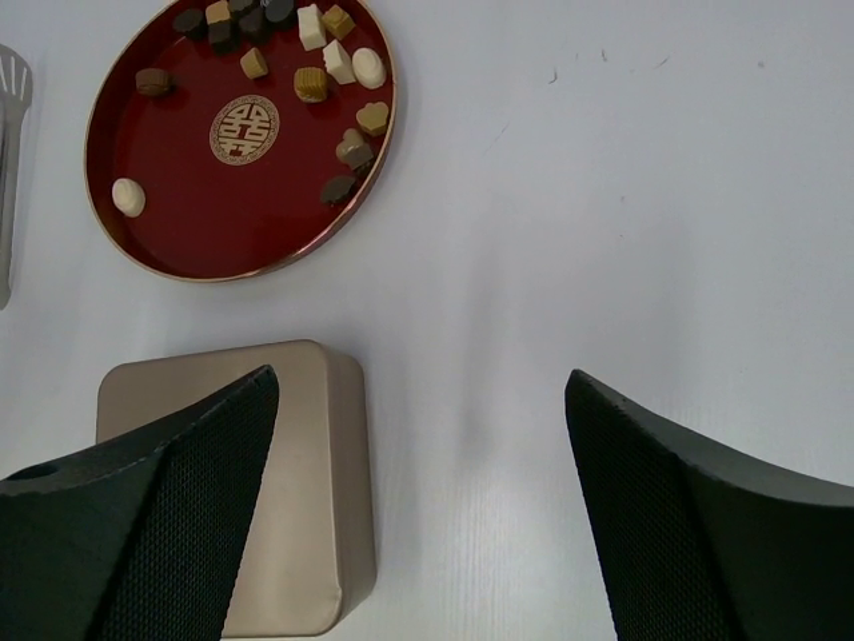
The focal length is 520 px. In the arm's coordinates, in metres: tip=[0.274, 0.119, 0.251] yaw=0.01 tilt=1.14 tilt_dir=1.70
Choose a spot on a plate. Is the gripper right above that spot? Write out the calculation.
Plate: at (235, 210)
Where the gripper would land: (504, 425)
Error right in the picture: about -0.227 m
Error up in the picture: about 0.184 m
Picture right, in the arm's axes = (cos(yaw), sin(yaw)) = (cos(0.01), sin(0.01)) = (1.000, 0.010)
Picture up, in the arm's axes = (-sin(yaw), cos(yaw)) = (-0.010, 1.000)
Move = error right * picture right + error up * picture up = -0.227 * (1.000, 0.010) + 0.184 * (-0.010, 1.000) = (-0.229, 0.182) m
Goal = tip + move = (0.274, 0.119) + (-0.229, 0.182) = (0.045, 0.301) m
Length of the move = sqrt((-0.229)^2 + 0.182^2) = 0.293 m
Lined up (within 0.02 m)? 0.293 >= 0.02, so no
